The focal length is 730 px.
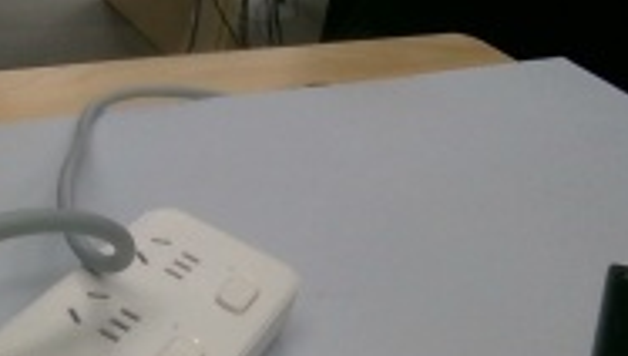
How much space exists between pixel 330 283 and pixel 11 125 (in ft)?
0.618

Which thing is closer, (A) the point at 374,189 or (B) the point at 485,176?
(A) the point at 374,189

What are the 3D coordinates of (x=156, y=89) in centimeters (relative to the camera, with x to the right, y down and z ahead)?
(-9.6, -5.4, 44.1)

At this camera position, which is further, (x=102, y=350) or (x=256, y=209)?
(x=256, y=209)

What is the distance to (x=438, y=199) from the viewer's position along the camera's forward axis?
43.0 centimetres

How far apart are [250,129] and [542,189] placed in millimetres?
183

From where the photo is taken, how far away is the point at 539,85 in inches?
24.66

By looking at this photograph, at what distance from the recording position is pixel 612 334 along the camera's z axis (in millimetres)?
96

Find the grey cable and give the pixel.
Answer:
(65, 216)

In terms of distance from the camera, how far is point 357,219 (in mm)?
390

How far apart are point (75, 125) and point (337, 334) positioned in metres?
0.188

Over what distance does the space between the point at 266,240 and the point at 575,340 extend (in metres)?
0.150

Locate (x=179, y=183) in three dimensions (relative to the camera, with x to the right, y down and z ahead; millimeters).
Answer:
(-70, 3, 373)

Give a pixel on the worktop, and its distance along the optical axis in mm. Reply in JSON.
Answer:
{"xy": [488, 273], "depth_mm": 382}

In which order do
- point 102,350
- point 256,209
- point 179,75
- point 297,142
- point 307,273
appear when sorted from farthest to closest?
point 179,75 → point 297,142 → point 256,209 → point 307,273 → point 102,350

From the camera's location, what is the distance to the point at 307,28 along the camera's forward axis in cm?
218.4

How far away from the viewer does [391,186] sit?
42.8 cm

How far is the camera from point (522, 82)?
621mm

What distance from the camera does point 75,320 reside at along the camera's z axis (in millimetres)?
235
